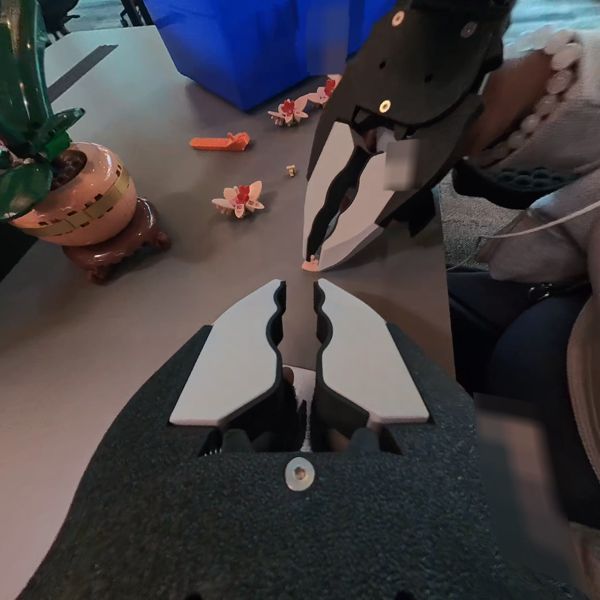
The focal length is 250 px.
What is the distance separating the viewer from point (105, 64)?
45.7cm

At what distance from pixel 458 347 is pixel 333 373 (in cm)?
24.4

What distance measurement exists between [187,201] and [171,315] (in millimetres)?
129

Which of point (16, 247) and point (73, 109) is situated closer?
point (73, 109)

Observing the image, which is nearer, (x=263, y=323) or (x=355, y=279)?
(x=263, y=323)

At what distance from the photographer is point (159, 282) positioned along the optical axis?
0.687 ft

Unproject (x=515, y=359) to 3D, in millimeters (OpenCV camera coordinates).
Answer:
(191, 53, 224)

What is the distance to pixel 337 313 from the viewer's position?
0.101m

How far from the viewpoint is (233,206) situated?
0.225 meters

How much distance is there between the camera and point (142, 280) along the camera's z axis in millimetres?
212

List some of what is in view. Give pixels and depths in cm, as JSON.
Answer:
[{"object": "blue bin", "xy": [253, 48], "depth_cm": 26.8}, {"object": "petal", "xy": [310, 264], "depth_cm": 19.9}, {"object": "pale sleeve", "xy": [551, 145], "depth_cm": 17.0}]

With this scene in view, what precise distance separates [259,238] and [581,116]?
0.224 m

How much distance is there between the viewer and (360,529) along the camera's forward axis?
4.3 centimetres

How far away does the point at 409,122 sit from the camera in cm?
13.5

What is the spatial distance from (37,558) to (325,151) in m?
0.283

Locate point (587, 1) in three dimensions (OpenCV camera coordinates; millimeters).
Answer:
(2194, -2282, 1922)

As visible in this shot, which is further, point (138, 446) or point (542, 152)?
point (542, 152)

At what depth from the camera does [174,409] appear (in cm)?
6.6
